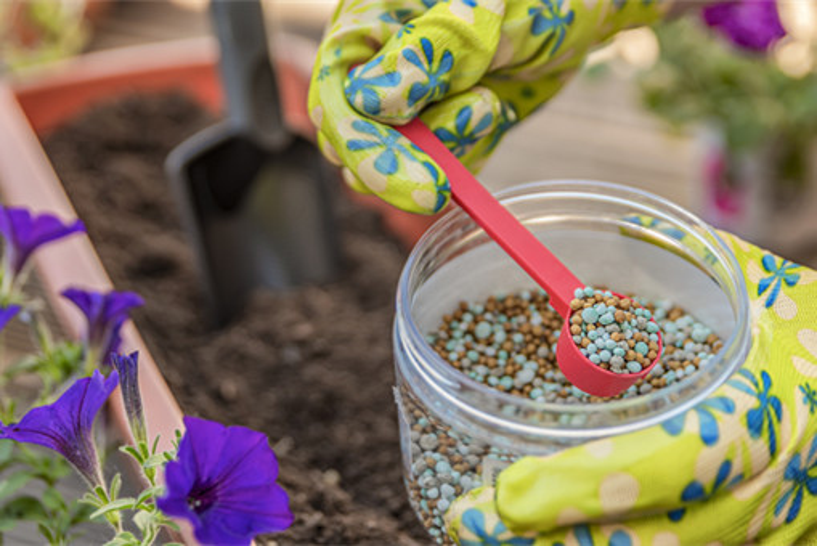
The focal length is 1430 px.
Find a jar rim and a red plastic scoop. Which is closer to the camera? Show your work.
Jar rim: at (652, 418), depth ~ 39.2 cm
Red plastic scoop: at (527, 260), depth ~ 43.6 cm
Comparison: 39.2 < 43.6
Closer: jar rim
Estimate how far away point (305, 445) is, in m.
0.57
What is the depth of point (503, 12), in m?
0.46
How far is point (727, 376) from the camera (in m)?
0.40
